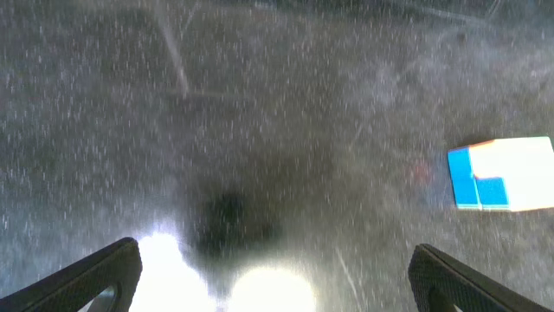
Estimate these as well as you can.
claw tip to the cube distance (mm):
207
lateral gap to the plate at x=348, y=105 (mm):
No plate visible
